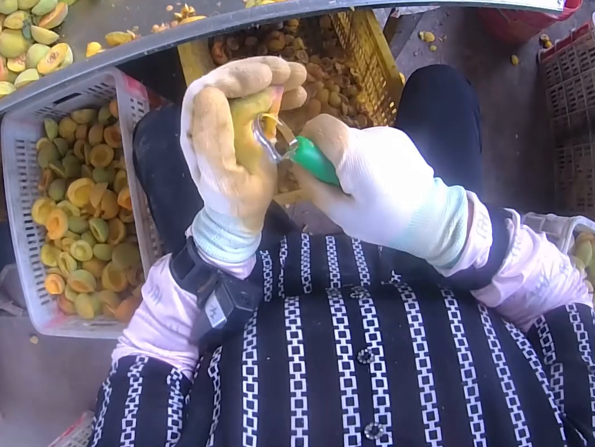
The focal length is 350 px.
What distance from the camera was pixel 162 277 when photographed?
28.0 cm

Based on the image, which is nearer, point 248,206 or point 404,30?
point 248,206

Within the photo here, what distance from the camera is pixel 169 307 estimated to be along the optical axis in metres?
0.271

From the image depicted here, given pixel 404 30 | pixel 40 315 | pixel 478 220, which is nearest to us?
pixel 478 220

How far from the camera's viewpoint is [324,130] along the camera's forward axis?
0.211 m

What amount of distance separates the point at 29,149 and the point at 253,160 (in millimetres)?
774

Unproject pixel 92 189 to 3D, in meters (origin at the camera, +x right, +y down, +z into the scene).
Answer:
(-0.420, -0.069, 0.623)

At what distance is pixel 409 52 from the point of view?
2.622 ft

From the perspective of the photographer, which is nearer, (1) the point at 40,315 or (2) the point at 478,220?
(2) the point at 478,220

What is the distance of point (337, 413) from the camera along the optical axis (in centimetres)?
19.3

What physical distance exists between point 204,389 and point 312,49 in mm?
799

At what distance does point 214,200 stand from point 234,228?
3.5cm

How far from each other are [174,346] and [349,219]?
0.615 ft

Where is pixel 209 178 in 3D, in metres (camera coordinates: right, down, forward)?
(-0.056, -0.029, 0.213)

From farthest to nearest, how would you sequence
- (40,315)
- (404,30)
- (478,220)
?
1. (40,315)
2. (404,30)
3. (478,220)

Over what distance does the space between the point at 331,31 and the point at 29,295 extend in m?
0.994

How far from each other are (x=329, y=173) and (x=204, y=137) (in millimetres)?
82

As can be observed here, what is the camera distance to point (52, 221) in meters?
0.610

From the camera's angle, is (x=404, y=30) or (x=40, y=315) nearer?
(x=404, y=30)

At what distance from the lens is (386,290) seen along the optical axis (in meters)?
0.281

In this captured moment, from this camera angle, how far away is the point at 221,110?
189 millimetres

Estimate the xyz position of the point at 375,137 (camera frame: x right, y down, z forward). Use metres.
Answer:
(0.054, -0.056, 0.223)

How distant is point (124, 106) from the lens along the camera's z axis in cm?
53.7
